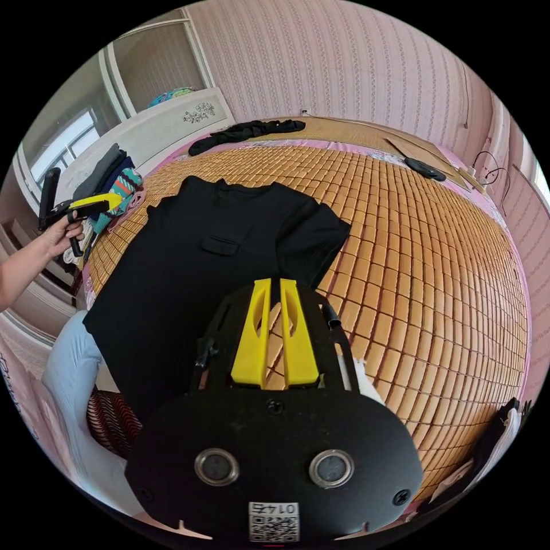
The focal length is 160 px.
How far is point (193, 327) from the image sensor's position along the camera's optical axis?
0.699ft

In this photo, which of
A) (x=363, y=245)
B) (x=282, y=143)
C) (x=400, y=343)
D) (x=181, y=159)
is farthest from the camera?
(x=181, y=159)

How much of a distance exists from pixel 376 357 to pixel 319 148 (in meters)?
0.68

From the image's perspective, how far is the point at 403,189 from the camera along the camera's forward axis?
11.74 inches

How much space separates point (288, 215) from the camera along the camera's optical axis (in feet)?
0.95

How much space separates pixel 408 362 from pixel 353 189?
1.201 ft

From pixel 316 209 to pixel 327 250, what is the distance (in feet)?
0.32

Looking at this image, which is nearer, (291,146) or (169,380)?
(169,380)

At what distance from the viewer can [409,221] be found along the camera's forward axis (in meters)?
0.25

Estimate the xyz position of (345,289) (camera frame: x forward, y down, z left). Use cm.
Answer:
(21.0, 1.3, -10.0)

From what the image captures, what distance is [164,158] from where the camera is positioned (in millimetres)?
910

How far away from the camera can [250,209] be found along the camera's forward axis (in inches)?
12.57

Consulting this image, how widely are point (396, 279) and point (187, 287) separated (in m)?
0.34

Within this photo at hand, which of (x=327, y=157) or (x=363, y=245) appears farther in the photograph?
(x=327, y=157)

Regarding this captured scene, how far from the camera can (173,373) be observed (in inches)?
7.10

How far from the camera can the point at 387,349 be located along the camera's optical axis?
0.16 m

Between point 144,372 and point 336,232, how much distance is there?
1.301 feet

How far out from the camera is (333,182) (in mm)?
338

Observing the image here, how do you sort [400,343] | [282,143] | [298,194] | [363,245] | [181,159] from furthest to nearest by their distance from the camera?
[181,159] > [282,143] > [298,194] > [363,245] > [400,343]

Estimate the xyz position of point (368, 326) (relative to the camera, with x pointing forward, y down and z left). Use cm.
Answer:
(17.9, 5.9, -12.0)

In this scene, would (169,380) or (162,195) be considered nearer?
(169,380)

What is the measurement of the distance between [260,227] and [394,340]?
28.2 cm

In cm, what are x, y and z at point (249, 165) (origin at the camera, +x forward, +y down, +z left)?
(47.0, -39.8, 8.4)
